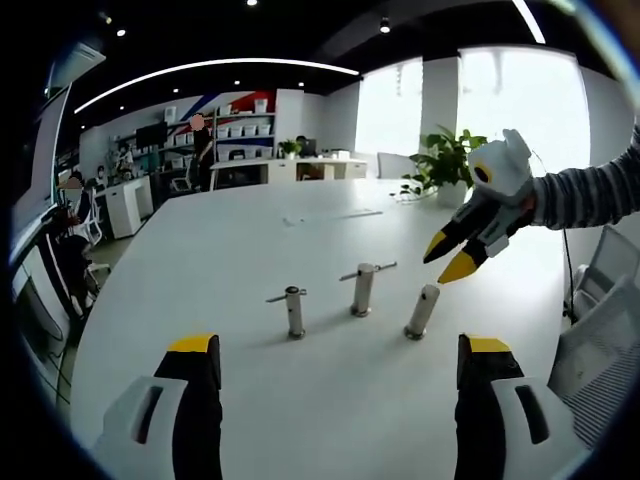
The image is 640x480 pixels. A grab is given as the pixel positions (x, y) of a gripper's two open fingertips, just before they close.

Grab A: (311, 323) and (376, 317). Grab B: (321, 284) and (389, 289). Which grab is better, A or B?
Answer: B

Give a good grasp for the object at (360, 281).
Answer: [[323, 282], [389, 294]]

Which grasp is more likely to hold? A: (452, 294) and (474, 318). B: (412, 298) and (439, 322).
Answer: B

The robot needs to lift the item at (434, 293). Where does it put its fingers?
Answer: [[405, 308], [441, 315]]

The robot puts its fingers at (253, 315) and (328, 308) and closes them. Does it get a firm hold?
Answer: Yes

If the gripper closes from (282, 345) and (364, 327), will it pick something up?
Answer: No

